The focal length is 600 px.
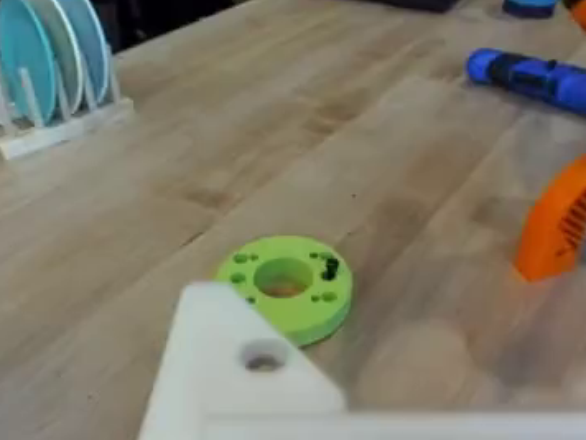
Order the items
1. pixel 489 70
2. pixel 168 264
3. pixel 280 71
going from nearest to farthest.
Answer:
1. pixel 168 264
2. pixel 489 70
3. pixel 280 71

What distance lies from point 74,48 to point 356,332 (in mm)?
352

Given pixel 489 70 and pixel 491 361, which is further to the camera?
pixel 489 70

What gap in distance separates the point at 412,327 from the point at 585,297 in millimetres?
125

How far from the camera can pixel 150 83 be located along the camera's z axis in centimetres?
67.5

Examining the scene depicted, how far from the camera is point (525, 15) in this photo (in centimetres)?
83.2

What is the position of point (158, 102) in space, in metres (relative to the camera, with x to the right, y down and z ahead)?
(-0.138, -0.122, 0.635)

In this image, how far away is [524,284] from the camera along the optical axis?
16.06 inches

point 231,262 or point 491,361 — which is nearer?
point 491,361

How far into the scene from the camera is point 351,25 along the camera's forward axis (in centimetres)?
80.9

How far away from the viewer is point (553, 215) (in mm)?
374

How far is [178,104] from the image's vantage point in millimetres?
634

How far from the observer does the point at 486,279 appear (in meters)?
0.414

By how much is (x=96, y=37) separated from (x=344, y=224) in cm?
28.7

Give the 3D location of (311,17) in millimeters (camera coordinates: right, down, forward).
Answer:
(27, -286, 839)

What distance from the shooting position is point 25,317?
40.2 centimetres

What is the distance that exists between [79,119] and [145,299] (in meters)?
0.246

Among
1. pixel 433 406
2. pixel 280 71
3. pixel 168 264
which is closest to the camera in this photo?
pixel 433 406

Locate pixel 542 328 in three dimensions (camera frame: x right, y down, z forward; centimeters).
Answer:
(16.1, 7.0, 37.6)

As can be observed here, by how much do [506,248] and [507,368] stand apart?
0.114 meters

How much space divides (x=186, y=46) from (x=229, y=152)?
26.3 cm

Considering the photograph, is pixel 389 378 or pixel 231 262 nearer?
pixel 389 378

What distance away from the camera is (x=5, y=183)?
0.524 meters
